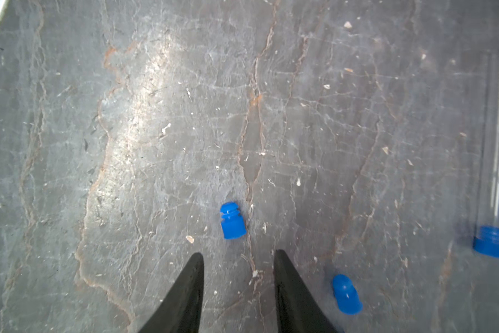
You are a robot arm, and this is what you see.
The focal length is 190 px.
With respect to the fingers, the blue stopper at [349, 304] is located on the right.
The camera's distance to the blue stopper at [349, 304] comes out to 13.5 cm.
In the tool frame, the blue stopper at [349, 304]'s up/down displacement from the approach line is 5.9 cm down.
